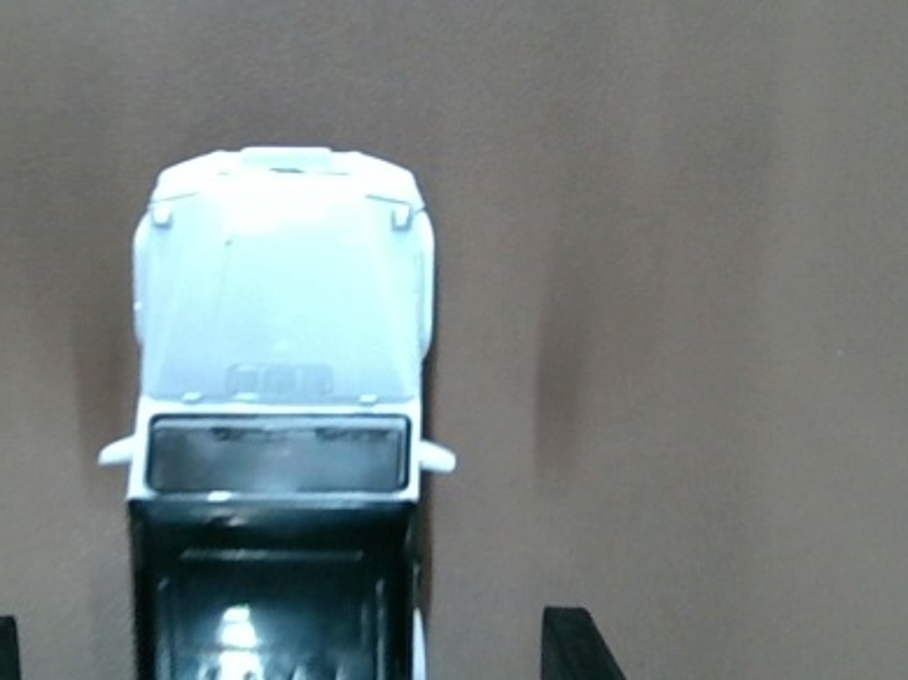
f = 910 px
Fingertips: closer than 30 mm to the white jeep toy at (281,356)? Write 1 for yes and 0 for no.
0
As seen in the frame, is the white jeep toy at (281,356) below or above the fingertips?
above
